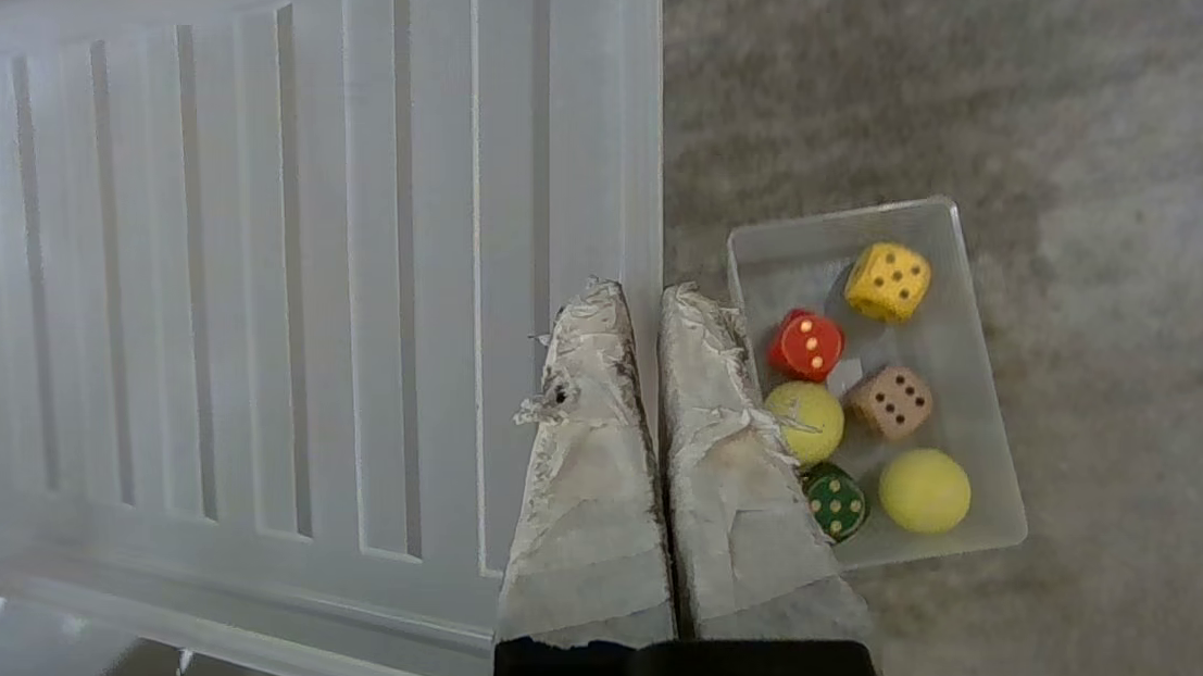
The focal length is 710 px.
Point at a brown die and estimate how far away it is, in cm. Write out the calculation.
Location: (892, 403)
Edge pixels: (870, 377), (916, 427)
Size in pixels = sqrt((916 - 870)**2 + (427 - 377)**2) = 68 px
True size ~ 5.2 cm
Distance = focal length * true size / size in pixels = 710 * 5.2 / 68 = 54.3 cm
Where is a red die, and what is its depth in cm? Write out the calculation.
Location: (806, 345)
Edge pixels: (775, 332), (837, 363)
Size in pixels = sqrt((837 - 775)**2 + (363 - 332)**2) = 69 px
True size ~ 5.4 cm
Distance = focal length * true size / size in pixels = 710 * 5.4 / 69 = 55.6 cm
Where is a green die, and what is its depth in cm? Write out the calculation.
Location: (837, 502)
Edge pixels: (818, 463), (854, 534)
Size in pixels = sqrt((854 - 818)**2 + (534 - 463)**2) = 80 px
True size ~ 5.9 cm
Distance = focal length * true size / size in pixels = 710 * 5.9 / 80 = 52.4 cm
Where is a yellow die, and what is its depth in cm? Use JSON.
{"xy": [887, 282], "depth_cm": 56.1}
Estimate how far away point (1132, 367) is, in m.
0.60
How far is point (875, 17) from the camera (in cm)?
64.9
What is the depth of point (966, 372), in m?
0.54
